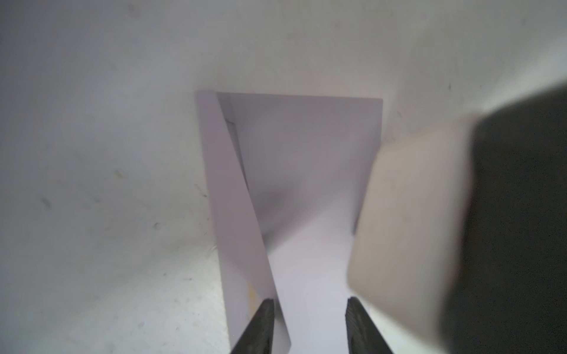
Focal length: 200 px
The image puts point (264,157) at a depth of 11.8 cm.
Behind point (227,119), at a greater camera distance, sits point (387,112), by 2.3 cm.
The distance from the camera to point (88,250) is 10.8 cm.
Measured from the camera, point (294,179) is 12.7 cm away.
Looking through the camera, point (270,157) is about 11.9 cm away.
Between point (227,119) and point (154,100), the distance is 3.6 cm.
